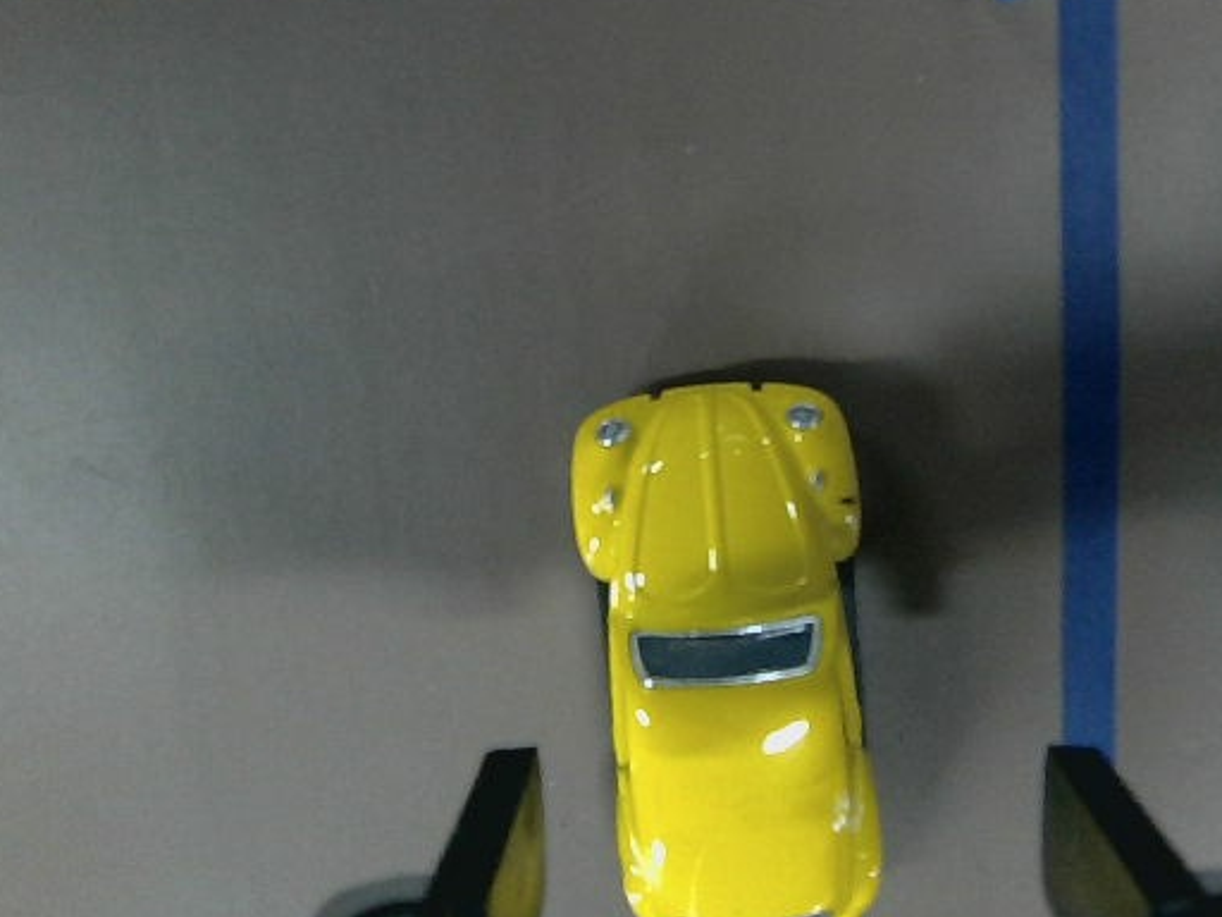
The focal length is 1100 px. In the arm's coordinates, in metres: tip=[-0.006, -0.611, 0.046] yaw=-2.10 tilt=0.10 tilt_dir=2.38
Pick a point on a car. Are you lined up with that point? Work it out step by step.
Car: at (717, 514)
Going straight down, the gripper lands at: (794, 727)
Offset right in the picture ≈ -0.012 m
Offset up in the picture ≈ 0.032 m
Picture right, in the arm's axes = (cos(yaw), sin(yaw)) = (cos(-2.10), sin(-2.10)) = (-0.505, -0.863)
Picture up, in the arm's axes = (-sin(yaw), cos(yaw)) = (0.863, -0.505)
Move = offset right · picture right + offset up · picture up = -0.012 · (-0.505, -0.863) + 0.032 · (0.863, -0.505) = (0.034, -0.006) m
Goal = tip + move = (-0.006, -0.611) + (0.034, -0.006) = (0.028, -0.617) m
Length of the move = √(0.034² + (-0.006)²) = 0.035 m
Lined up (within 0.02 m)? 0.035 ≥ 0.02, so no
